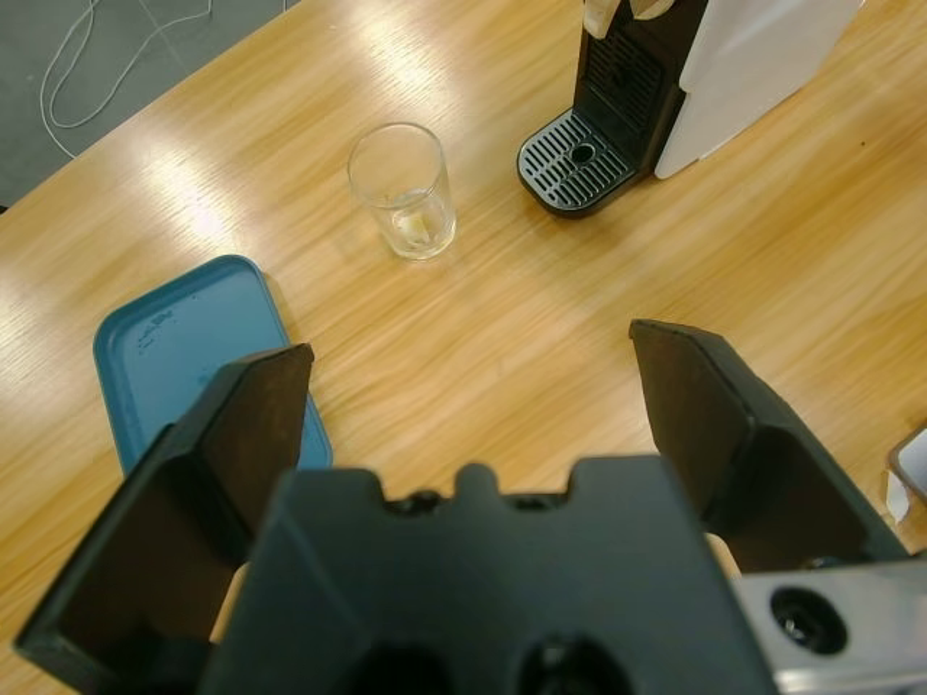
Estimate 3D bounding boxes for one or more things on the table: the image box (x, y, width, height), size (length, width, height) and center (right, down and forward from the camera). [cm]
1. clear drinking glass: [348, 123, 108, 136]; [7.5, 7.3, 8.1]; [-4.4, -12.0, 36.0] cm

